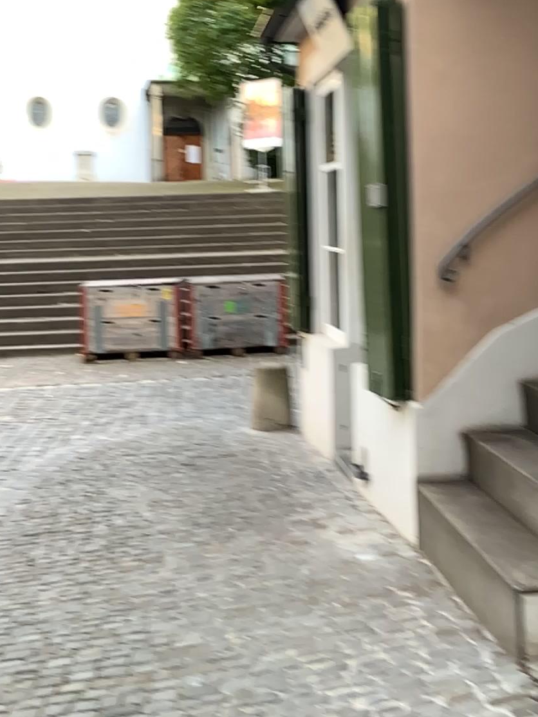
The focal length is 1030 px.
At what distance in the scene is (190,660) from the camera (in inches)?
133

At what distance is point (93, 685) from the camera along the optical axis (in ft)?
10.7

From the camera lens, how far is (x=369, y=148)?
4.29 meters

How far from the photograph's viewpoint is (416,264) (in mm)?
4157

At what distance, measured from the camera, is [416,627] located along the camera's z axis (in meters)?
3.45

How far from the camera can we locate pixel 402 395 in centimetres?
422

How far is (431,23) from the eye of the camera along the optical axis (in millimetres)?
4055

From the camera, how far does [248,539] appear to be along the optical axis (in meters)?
4.61

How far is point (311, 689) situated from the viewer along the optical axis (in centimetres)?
306
